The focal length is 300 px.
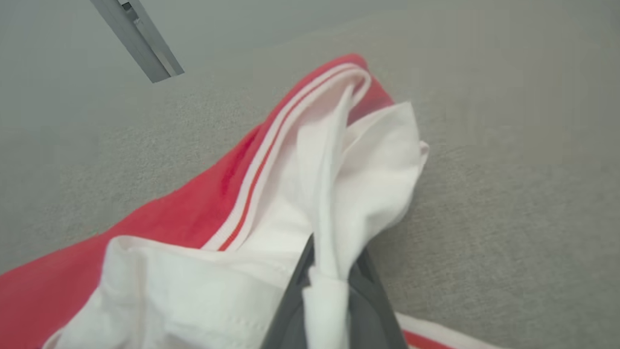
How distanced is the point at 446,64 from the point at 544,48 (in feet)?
0.223

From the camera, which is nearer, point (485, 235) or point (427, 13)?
point (485, 235)

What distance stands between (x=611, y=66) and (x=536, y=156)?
10.0 cm

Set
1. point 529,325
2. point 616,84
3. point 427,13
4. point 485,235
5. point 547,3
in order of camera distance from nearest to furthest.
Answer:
point 529,325 < point 485,235 < point 616,84 < point 547,3 < point 427,13

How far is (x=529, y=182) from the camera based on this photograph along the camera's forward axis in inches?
5.42

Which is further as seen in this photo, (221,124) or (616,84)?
(221,124)

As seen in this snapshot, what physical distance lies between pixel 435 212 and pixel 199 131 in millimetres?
190

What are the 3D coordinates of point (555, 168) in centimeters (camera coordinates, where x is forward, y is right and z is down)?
(13.8, 12.0, -0.3)

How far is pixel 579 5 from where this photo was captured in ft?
0.816

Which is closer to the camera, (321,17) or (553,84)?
(553,84)

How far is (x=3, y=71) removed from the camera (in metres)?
0.624

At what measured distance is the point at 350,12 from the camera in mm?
582

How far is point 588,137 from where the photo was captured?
145 millimetres

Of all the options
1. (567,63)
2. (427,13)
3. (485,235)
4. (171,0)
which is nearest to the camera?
(485,235)

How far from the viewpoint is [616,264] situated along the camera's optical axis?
0.104m

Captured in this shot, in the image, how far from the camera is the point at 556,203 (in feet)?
0.415

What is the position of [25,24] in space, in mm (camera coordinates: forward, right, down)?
(571, -508, -267)

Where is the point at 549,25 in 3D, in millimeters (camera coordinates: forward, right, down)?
(234, 189, -119)

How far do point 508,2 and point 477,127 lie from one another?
0.638 ft

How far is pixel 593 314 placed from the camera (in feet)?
0.314

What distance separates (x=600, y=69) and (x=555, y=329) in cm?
17.5

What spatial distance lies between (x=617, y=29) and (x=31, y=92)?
0.923 metres

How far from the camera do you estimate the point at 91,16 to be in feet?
1.868
